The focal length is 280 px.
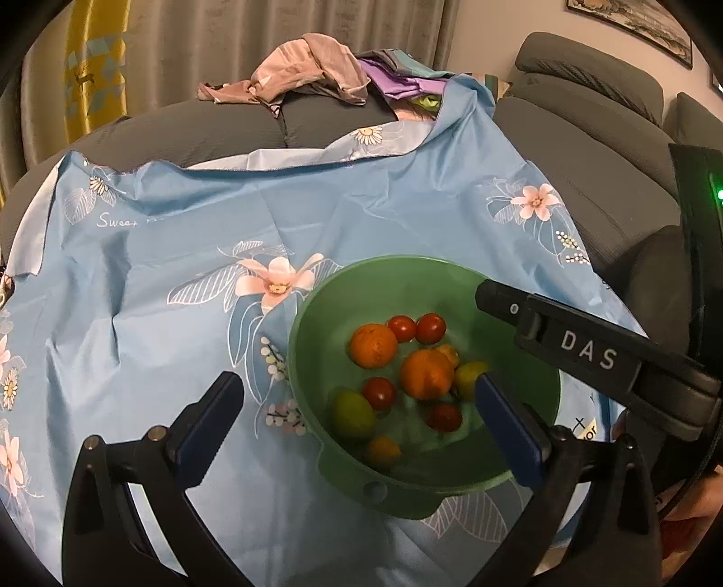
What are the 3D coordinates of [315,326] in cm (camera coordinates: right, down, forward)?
(-3.6, 2.3, 21.1)

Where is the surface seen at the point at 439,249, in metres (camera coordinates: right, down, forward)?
(0.117, -0.071, 0.405)

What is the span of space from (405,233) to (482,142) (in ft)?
1.266

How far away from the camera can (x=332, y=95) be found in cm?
48.8

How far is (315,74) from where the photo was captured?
1.362ft

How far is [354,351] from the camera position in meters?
0.234

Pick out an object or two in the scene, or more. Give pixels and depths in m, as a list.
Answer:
- crumpled pinkish garment (307, 68): 0.410 m
- grey sofa seat (190, 131): 0.386 m
- light blue flowered cloth (362, 217): 0.428 m
- green bowl (316, 316): 0.211 m

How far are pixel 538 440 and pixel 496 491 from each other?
0.171 m

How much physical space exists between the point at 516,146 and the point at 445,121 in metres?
0.222

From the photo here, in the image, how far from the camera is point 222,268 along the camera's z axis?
0.278 meters

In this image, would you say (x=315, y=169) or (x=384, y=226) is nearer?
(x=384, y=226)

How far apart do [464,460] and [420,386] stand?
74 millimetres

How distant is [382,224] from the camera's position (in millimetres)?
430

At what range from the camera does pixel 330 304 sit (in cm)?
22.5

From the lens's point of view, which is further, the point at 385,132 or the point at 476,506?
the point at 385,132

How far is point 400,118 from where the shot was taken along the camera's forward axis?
0.562m

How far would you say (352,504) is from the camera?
0.162 m

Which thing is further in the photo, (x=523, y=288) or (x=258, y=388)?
(x=523, y=288)
